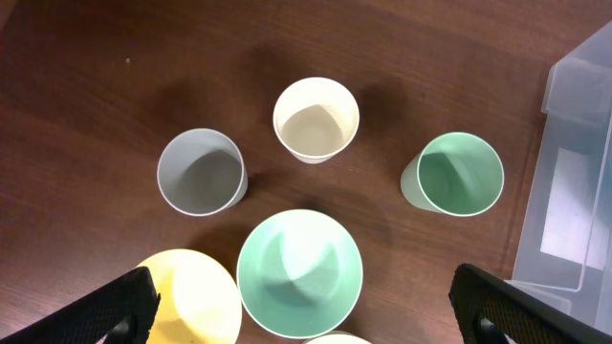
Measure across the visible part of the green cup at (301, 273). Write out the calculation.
Real span ≈ 12.0 cm
Edges: (237, 273), (361, 273)
Span in pixels = 361 - 237 = 124 px
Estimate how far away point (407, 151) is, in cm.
36.4
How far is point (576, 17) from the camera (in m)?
0.394
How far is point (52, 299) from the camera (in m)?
0.336
